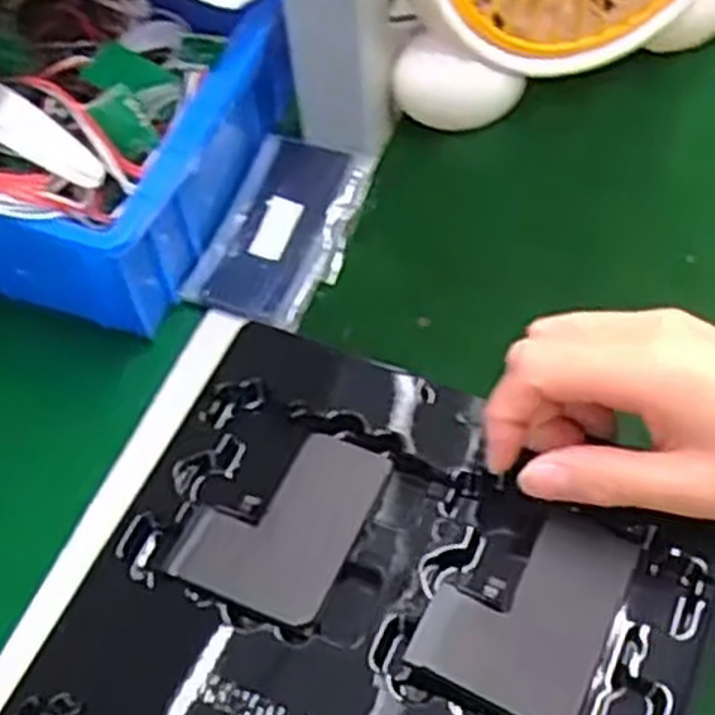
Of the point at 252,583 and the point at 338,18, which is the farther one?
the point at 338,18

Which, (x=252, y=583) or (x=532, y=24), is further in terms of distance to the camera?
(x=532, y=24)

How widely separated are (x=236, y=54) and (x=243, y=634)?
0.280 m

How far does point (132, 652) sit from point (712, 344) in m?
0.227

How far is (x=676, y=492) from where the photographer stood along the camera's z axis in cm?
32.5

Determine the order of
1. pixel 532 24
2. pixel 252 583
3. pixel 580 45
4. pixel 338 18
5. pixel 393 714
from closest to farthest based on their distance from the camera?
1. pixel 393 714
2. pixel 252 583
3. pixel 338 18
4. pixel 580 45
5. pixel 532 24

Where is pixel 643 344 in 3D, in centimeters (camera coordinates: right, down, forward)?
(9.6, -0.4, 32.8)

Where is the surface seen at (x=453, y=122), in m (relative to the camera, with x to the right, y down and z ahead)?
(0.053, -0.130, 0.556)

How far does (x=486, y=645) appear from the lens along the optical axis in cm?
32.7

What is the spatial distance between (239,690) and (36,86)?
1.004 ft

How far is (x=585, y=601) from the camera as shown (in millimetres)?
337

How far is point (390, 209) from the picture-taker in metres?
0.527

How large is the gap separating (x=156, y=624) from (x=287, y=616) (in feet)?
0.151

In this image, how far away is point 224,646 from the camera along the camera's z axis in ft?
1.084

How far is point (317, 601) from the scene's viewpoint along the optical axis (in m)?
0.349

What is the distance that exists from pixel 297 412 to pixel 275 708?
12.0cm

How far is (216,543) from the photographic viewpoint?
0.358 metres

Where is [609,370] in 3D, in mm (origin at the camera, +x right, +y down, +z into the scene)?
(82, 5, 318)

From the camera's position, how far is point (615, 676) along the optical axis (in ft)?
1.070

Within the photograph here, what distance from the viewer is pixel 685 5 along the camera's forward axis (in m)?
0.552

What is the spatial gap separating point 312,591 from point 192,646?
4.7 cm

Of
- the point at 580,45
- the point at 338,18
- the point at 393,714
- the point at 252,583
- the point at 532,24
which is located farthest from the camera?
the point at 532,24

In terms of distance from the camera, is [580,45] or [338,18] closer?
[338,18]
